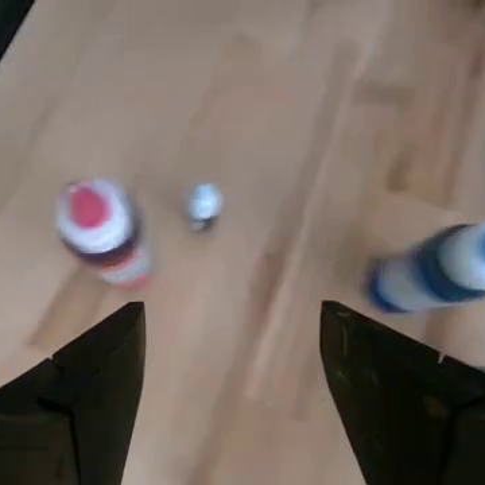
- axial distance tip to the blue-capped bottle seen at x=458, y=263: 67 millimeters
- fingertip distance (the red-capped bottle seen at x=101, y=236): 80 millimeters
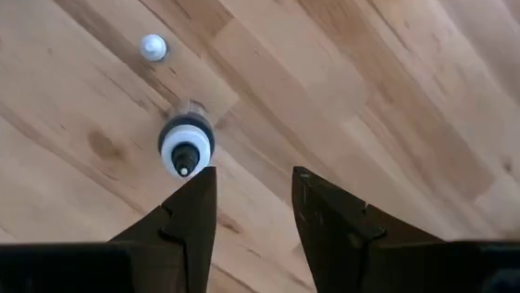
- axial distance tip to the black bottle seen at x=185, y=147: 52 millimeters
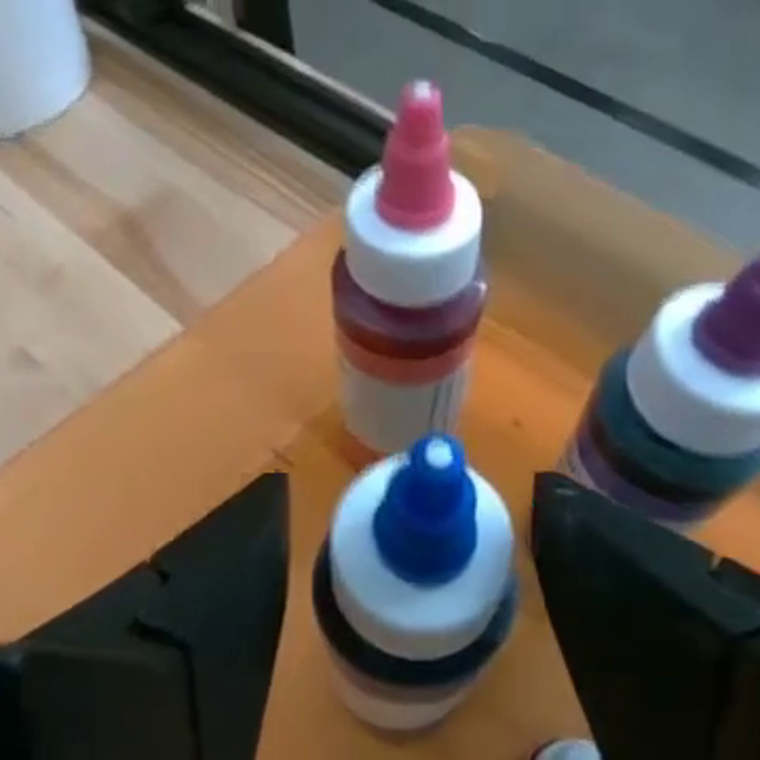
- axial distance tip to the pink-tipped bottle seen at x=410, y=275: 34 millimeters
